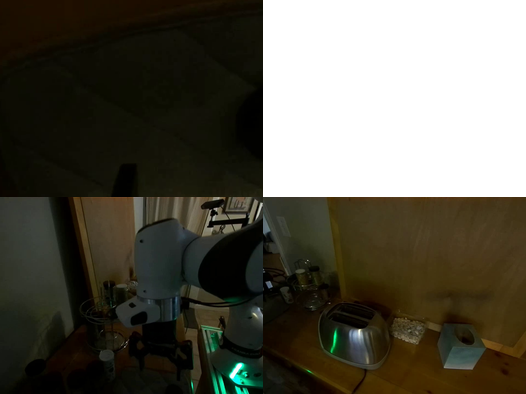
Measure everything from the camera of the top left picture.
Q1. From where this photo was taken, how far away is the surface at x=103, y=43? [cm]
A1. Around 20.5 cm.

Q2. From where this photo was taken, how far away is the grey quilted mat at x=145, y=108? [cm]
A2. Around 21.7 cm.

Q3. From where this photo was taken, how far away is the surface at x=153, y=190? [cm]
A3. Around 23.6 cm.

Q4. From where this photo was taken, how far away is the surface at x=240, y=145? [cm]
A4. Around 22.4 cm.

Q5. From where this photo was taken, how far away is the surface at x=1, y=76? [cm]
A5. Around 21.3 cm.

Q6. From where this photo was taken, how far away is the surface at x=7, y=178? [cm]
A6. Around 23.9 cm.

